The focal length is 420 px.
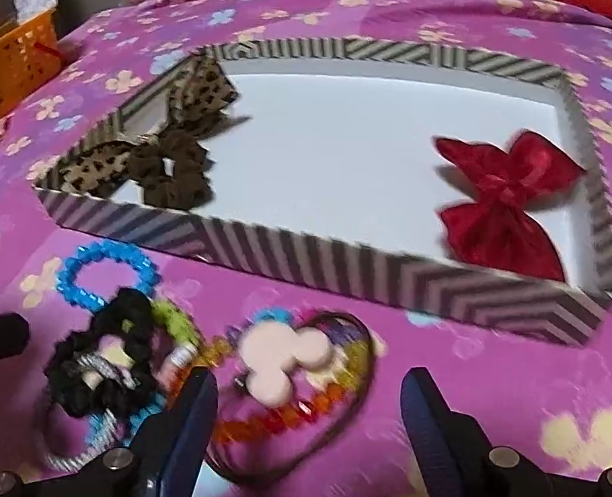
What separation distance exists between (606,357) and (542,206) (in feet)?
0.314

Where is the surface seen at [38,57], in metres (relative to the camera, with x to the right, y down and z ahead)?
(-0.444, -0.328, 0.536)

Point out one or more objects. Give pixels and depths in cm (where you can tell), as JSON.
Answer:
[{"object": "black scrunchie", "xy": [103, 360], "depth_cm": 17.3}, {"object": "pink mouse charm", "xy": [271, 349], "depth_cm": 16.0}, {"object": "blue bead bracelet", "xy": [110, 272]}, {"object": "striped tray", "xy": [365, 258], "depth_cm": 15.8}, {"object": "red bow", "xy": [500, 198], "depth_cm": 18.8}]

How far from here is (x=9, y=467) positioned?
0.142 meters

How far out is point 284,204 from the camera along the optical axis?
0.235 m

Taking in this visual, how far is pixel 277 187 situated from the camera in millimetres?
247

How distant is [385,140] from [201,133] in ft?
0.450

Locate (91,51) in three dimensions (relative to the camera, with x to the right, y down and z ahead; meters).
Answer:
(-0.386, -0.364, 0.621)

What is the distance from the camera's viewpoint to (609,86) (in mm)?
313

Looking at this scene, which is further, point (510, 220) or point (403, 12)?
point (403, 12)

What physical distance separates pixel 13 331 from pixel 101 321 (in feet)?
0.156

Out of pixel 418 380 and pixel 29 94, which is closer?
pixel 418 380

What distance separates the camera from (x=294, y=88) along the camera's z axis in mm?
338

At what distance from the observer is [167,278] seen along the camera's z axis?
211 mm

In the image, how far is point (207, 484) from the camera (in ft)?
0.444

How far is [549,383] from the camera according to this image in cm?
14.1

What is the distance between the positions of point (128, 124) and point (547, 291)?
0.314 m

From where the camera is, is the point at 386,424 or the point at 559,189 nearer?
the point at 386,424
